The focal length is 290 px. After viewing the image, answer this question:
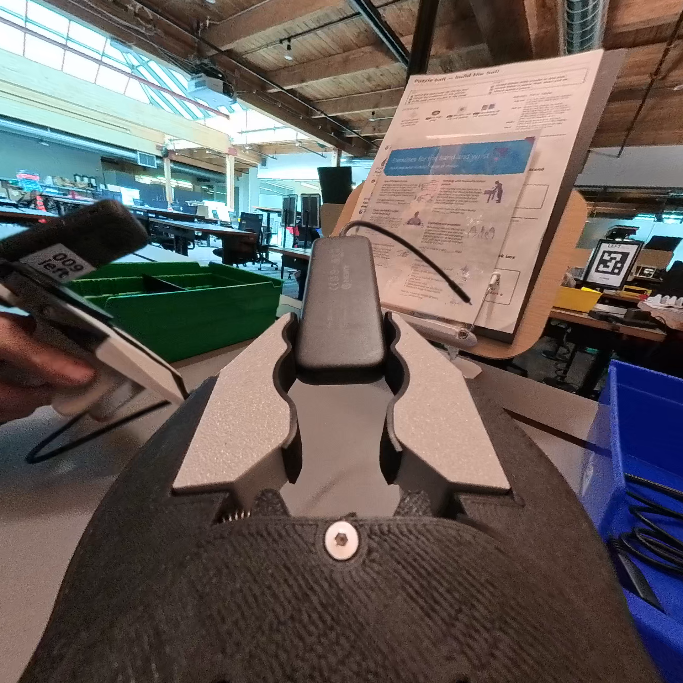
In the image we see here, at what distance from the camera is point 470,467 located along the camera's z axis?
0.065 meters

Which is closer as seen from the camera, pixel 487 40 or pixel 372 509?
pixel 372 509

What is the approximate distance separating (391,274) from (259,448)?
390 millimetres

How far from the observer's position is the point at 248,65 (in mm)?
4952

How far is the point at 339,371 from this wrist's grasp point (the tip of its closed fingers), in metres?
0.048

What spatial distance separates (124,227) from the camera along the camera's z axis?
0.785ft

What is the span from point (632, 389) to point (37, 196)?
6.241 m

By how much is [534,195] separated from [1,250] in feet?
1.759

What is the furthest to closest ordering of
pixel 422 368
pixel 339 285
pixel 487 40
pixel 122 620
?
pixel 487 40 → pixel 339 285 → pixel 422 368 → pixel 122 620

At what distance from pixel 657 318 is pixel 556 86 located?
1.394m

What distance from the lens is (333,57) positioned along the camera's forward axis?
447.6 centimetres

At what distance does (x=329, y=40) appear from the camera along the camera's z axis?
411.8 cm

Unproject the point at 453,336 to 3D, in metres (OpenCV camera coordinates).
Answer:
(0.138, -0.006, 0.352)

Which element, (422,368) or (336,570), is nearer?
(336,570)

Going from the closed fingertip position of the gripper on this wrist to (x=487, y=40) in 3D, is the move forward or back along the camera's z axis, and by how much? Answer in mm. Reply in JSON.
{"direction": "forward", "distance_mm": 2403}

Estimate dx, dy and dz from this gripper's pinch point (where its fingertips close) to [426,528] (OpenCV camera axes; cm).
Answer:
(1.5, 4.8, -10.1)

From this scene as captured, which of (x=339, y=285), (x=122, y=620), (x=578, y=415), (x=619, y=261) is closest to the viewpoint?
(x=122, y=620)

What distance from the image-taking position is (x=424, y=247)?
0.416 meters

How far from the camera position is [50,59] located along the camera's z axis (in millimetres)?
4372

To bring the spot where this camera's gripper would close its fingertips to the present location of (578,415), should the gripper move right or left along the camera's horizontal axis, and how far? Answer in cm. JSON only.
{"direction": "right", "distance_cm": 34.3}

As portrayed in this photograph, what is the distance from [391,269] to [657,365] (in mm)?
1640

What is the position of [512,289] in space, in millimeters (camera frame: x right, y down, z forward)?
(211, -64, 352)

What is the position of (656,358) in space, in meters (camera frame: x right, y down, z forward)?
(1.422, 0.076, 1.294)

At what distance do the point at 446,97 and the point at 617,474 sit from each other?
1.903ft

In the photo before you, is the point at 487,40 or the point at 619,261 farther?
the point at 487,40

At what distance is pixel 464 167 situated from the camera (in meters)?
0.421

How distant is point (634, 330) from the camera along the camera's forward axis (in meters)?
1.162
